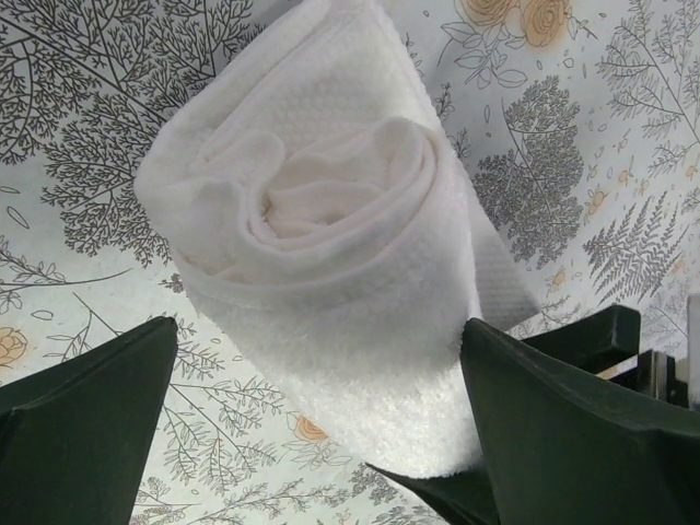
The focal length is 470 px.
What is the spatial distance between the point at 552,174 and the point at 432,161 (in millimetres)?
182

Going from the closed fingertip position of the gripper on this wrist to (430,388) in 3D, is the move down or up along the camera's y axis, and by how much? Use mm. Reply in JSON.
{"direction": "down", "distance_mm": 21}

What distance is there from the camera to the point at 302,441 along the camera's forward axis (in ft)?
0.909

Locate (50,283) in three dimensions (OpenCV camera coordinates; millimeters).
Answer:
(-109, 8, 164)

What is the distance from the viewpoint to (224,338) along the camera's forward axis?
0.704ft

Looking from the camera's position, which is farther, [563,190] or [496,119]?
[563,190]

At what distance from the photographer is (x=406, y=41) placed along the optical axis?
0.641ft

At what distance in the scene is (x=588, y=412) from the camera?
0.080 metres

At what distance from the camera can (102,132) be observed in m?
0.152

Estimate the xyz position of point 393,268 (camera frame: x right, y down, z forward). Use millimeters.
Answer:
(11, 2, 129)

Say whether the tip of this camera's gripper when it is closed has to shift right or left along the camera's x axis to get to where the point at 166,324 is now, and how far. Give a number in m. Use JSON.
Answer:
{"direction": "left", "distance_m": 0.045}

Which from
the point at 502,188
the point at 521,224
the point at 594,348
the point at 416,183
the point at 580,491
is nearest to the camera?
the point at 580,491

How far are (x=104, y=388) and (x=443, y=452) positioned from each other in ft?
0.450

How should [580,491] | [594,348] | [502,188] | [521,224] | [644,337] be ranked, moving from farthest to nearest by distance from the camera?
1. [644,337]
2. [521,224]
3. [502,188]
4. [594,348]
5. [580,491]

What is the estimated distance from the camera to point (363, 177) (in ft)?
0.450

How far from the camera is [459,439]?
186 millimetres

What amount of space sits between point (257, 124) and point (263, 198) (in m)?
0.028

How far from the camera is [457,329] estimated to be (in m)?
0.148

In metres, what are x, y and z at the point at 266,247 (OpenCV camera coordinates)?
(-0.023, -0.004, 0.127)

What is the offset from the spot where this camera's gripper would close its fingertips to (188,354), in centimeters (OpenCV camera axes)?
(-6.2, 2.1, 6.0)

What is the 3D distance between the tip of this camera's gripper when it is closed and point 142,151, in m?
0.087

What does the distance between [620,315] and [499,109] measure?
0.374ft

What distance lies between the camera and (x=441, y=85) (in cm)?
21.5

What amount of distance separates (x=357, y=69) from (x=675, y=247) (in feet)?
1.271

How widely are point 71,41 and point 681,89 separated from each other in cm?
35.1

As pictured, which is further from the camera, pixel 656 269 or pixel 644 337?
pixel 644 337

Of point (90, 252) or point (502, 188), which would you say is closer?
point (90, 252)
